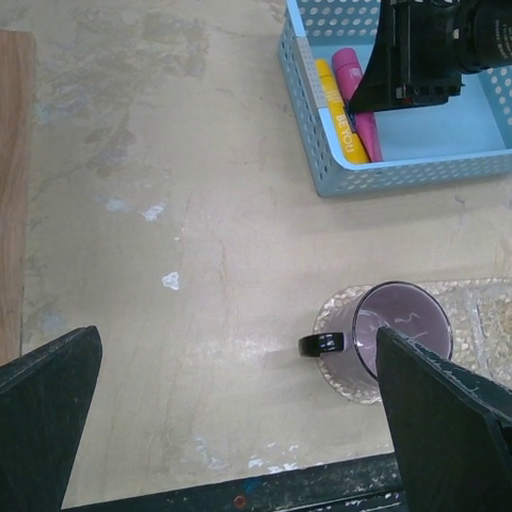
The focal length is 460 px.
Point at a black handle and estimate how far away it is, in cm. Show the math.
Position in the image: (319, 344)
Endpoints: (298, 349), (343, 340)
Span in the image = sqrt((343 - 298)^2 + (349 - 340)^2) = 46 px
Real span: about 3.7 cm
Distance from the camera = focal length * real span / span in the image = 460 * 3.7 / 46 = 37.0 cm
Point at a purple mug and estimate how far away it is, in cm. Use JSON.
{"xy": [397, 306], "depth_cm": 40.1}
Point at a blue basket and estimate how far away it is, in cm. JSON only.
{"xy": [476, 138], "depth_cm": 56.6}
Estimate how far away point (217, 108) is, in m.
0.495
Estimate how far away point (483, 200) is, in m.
0.544
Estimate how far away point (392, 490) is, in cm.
42.5
